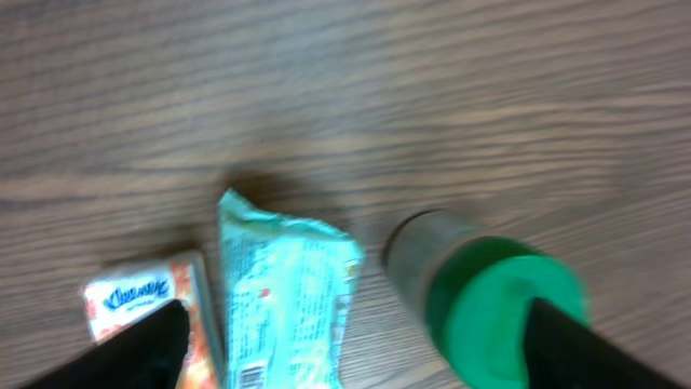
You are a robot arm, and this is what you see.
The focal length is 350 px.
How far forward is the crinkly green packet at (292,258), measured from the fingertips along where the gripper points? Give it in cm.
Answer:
The fingertips would come level with the crinkly green packet after a forward move of 7.4 cm.
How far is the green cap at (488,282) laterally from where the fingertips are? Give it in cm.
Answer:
The horizontal offset in the image from the tool tip to the green cap is 5.7 cm to the right.
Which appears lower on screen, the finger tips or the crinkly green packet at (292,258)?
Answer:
The finger tips are lower in the picture.
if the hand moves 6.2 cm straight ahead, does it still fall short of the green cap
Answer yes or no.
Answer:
no
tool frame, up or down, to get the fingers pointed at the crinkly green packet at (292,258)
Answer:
For pointing at the crinkly green packet at (292,258), the required vertical shift in the gripper frame is down.
